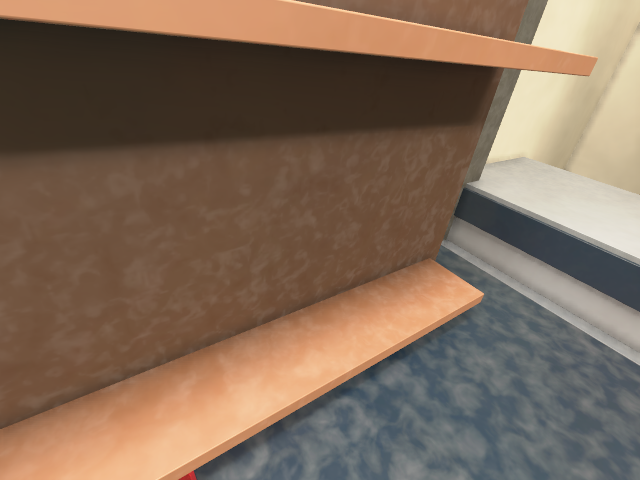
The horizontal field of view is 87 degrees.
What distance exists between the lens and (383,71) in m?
0.545

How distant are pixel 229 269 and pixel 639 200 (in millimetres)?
1972

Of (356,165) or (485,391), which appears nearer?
(356,165)

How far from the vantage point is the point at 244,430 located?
0.501m

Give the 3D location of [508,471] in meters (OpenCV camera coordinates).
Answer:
(0.324, 0.398, 0.580)

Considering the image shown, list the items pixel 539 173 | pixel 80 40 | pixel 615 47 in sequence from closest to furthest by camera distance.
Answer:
pixel 80 40 < pixel 539 173 < pixel 615 47

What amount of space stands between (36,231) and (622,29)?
9.567 feet

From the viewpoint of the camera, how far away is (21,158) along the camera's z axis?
337 mm

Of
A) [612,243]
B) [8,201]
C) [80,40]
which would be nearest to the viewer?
[80,40]

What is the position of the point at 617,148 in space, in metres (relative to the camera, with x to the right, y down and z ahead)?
(2.016, -0.620, 2.285)

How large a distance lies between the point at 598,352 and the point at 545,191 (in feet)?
3.044

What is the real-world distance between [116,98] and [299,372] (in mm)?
486

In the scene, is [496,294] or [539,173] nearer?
[496,294]

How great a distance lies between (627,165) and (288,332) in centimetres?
274.3

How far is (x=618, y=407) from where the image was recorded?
2.350ft

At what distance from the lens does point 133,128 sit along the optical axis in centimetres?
38.0

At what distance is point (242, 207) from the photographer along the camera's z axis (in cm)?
51.6

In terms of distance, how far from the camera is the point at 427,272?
90.4 cm

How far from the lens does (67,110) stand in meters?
0.339

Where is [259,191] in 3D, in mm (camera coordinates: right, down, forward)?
(-93, -75, 520)

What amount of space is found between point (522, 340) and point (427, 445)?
423 mm

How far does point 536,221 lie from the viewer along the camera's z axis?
1.308m

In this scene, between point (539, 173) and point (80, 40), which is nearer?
point (80, 40)
